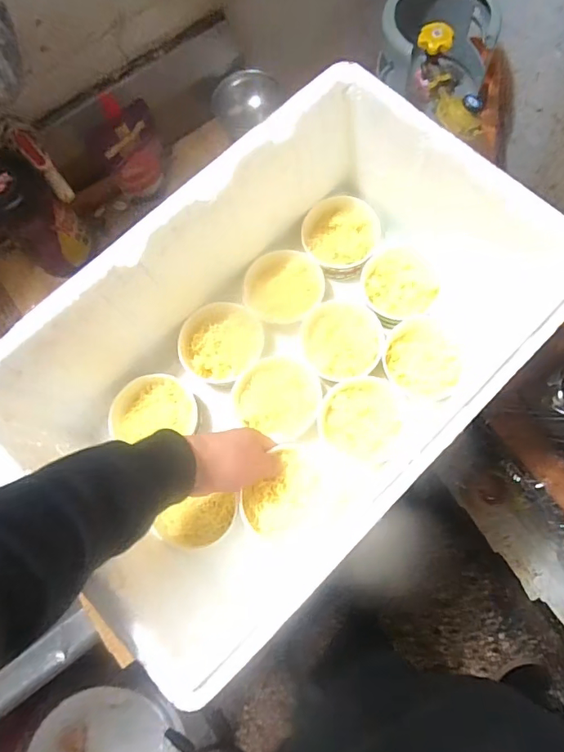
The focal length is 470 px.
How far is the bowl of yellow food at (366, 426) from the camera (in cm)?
57.5
